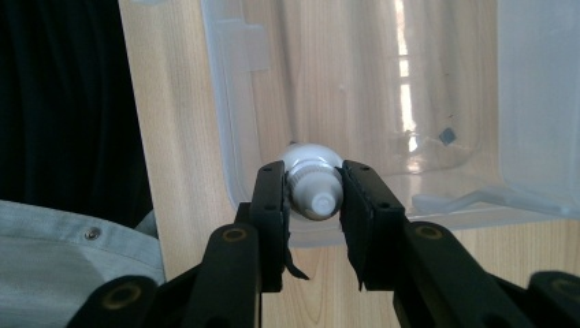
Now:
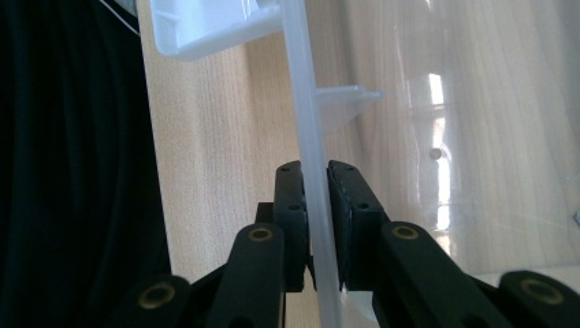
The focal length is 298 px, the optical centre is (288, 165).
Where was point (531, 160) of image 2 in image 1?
[413, 93]
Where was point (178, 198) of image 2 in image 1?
[151, 119]
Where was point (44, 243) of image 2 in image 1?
[50, 148]
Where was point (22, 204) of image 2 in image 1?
[32, 117]
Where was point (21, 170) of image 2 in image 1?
[29, 91]
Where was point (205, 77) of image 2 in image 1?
[169, 23]
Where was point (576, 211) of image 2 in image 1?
[442, 131]
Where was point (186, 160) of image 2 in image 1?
[157, 89]
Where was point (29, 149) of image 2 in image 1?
[33, 76]
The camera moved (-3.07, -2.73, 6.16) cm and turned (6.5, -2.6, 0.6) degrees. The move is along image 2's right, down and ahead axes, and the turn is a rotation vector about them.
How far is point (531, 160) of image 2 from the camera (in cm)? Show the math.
In image 1: (413, 93)
Lens distortion: small
Corrected for the turn = (413, 93) rotated by (-6.5, 2.6, -0.6) degrees = (426, 126)
Disparity in x = 426 - 531 = -105 px
Pixels from centre = 426 - 288 = 138 px
Depth = (focal length × move right - pixels from centre × move ahead) / disparity = (298 × (-3.07) - 138 × 6.16) / (-105) = (-914.86 - 850.08) / (-105) = -1764.94 / (-105) = 16.8 cm
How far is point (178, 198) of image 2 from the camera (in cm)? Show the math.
In image 1: (151, 119)
Lens distortion: small
Corrected for the turn = (151, 119) rotated by (-6.5, 2.6, -0.6) degrees = (168, 155)
Disparity in y = 155 - 198 = -43 px
Pixels from centre = 155 - 165 = -10 px
Depth = (focal length × move down - pixels from centre × move ahead) / disparity = (298 × (-2.73) - (-10) × 6.16) / (-43) = (-813.54 - (-61.6)) / (-43) = -751.94 / (-43) = 17.5 cm
